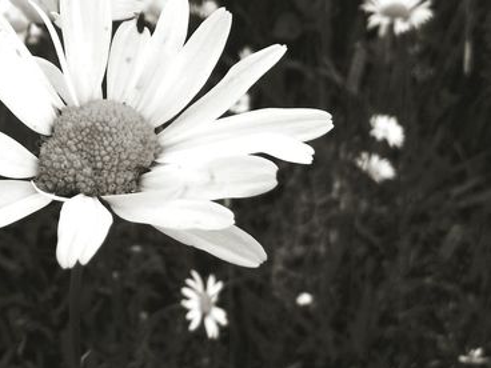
[INFO] range to the curved white petal @ (x=252, y=136): 136 mm
[INFO] depth of the point at (x=182, y=68): 146 mm
[INFO] sensor-to-point at (x=28, y=175) distance: 139 mm
[INFO] camera depth of the flower disc florets @ (x=96, y=151): 141 mm
[INFO] Euclidean distance the curved white petal @ (x=252, y=136) to the flower disc florets @ (x=96, y=151): 20 mm
[INFO] depth of the point at (x=71, y=67): 148 mm
